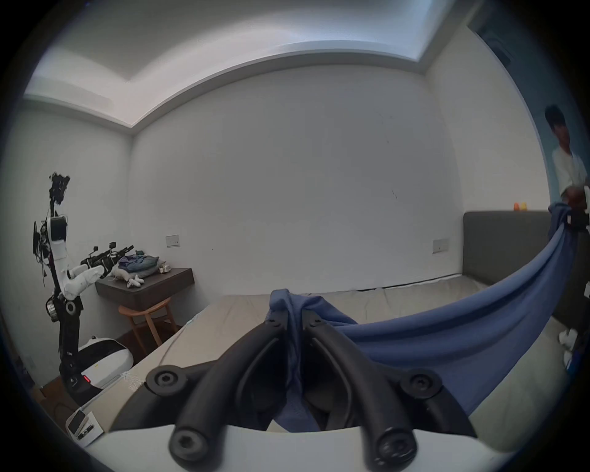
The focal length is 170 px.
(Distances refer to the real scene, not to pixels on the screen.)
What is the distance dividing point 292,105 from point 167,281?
1.552 meters

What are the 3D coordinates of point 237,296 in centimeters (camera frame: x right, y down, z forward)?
(-43.2, 44.6, 121.2)

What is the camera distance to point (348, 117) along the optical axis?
1004 mm

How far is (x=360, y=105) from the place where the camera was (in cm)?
97.9

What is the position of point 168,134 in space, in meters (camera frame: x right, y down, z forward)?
(-1.203, -0.972, 1.188)

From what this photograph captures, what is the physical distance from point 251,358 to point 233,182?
124.3 centimetres

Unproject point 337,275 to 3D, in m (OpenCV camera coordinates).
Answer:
(0.281, 0.256, 1.122)

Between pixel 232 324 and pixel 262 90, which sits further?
pixel 262 90

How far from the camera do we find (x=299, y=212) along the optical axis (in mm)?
1112

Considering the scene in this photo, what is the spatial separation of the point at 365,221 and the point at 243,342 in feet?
3.652

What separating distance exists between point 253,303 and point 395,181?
1252 millimetres

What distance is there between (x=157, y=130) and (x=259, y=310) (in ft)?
6.494

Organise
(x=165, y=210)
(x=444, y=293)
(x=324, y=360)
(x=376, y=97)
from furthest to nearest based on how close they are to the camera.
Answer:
(x=165, y=210), (x=376, y=97), (x=444, y=293), (x=324, y=360)

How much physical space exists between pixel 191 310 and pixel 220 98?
190.9 cm

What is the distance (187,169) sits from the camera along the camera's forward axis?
1.190 m

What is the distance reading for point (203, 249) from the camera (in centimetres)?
123.9

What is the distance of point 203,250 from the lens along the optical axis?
48.81 inches

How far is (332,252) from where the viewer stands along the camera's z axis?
111.1 centimetres

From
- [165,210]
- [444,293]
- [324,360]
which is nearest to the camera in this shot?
[324,360]

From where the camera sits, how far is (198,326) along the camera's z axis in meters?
0.802

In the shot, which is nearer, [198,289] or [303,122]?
[303,122]

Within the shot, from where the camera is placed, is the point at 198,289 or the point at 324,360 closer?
the point at 324,360

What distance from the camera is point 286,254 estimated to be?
1.152m
